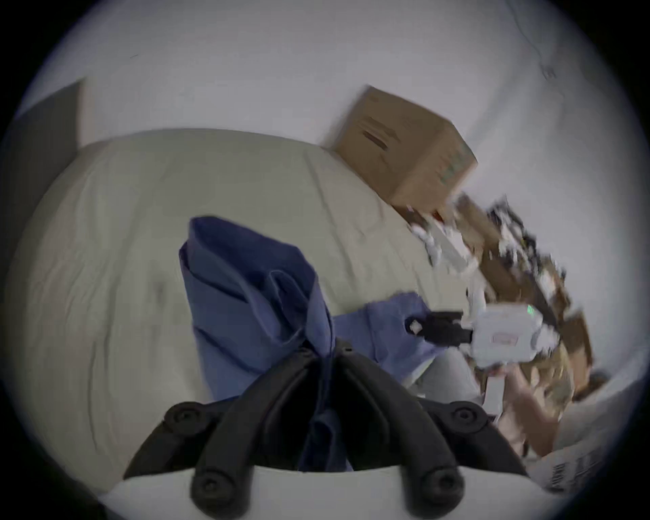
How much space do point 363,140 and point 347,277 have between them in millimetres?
869

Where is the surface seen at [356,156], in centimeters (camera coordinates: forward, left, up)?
(97.3, -17.8, 58.7)

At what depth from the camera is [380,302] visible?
399 mm

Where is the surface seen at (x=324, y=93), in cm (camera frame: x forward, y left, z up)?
(78.1, 0.3, 90.2)

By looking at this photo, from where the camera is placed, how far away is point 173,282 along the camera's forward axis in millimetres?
257

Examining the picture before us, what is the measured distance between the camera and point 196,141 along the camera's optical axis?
1.965 feet

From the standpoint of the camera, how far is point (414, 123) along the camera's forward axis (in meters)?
0.659

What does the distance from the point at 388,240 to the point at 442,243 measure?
391mm

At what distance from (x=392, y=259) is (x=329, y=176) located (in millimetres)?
461

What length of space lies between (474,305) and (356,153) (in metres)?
0.998

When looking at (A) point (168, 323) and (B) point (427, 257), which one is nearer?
(A) point (168, 323)

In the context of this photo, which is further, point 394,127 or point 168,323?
point 394,127

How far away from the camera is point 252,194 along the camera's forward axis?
1.603 ft

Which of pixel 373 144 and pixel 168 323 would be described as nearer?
pixel 168 323

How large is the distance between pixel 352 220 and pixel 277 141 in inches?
26.64

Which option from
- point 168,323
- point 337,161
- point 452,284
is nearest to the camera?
point 168,323

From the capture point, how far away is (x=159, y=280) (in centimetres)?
24.7

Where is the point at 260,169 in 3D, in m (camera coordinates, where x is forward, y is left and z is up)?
(0.600, 0.228, 0.320)

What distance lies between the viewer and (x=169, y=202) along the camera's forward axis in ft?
1.155

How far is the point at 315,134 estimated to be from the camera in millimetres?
991

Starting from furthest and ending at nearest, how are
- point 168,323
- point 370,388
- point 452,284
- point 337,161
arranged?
1. point 337,161
2. point 452,284
3. point 168,323
4. point 370,388

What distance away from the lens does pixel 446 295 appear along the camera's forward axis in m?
0.552

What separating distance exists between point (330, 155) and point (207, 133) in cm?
69.3
